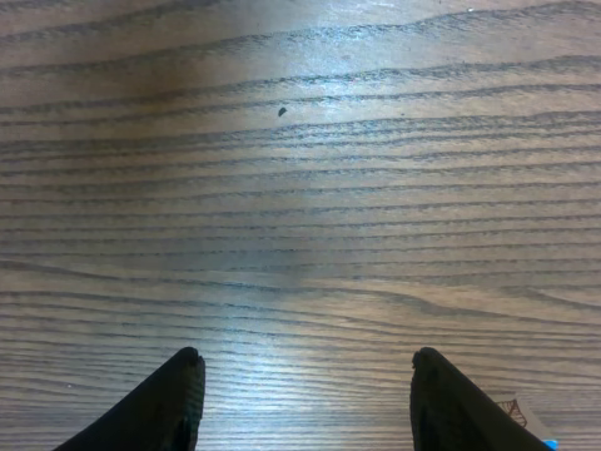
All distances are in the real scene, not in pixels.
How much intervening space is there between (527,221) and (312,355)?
0.113 meters

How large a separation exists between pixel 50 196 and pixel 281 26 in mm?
102

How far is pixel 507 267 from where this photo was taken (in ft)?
0.605

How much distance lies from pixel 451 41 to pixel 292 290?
0.114 meters

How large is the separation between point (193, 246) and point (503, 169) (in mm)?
131

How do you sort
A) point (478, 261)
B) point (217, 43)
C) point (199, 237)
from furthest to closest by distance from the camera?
point (478, 261) → point (199, 237) → point (217, 43)

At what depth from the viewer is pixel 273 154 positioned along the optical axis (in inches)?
6.03

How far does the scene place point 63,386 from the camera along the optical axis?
0.175m

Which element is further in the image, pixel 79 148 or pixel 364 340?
pixel 364 340

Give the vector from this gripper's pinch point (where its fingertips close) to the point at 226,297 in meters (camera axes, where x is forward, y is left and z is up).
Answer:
(0.075, 0.031, 0.004)

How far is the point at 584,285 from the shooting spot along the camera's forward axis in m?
0.194

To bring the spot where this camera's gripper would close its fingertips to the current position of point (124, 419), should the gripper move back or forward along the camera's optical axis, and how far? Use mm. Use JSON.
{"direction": "back", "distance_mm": 33}

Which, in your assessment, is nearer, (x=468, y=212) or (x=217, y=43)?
(x=217, y=43)

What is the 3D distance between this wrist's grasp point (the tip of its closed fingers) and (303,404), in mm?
112

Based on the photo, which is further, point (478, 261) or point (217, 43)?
point (478, 261)

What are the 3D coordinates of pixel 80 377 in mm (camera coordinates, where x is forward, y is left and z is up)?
(174, 95, -66)

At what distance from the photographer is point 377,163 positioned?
0.524ft

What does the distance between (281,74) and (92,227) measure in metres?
0.090

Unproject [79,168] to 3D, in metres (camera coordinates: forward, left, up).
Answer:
(0.145, 0.079, 0.020)

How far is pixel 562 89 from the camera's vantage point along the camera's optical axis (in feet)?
0.523

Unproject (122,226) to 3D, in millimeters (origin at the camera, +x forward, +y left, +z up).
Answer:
(154, 68, 0)

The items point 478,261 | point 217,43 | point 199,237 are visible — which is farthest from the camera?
point 478,261

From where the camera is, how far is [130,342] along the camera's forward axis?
0.563 ft

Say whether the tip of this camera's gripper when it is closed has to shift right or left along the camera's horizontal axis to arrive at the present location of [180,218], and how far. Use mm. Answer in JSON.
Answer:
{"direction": "left", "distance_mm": 45}

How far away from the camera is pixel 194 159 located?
0.150 metres

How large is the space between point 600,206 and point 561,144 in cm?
3.8

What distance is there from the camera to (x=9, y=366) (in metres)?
0.168
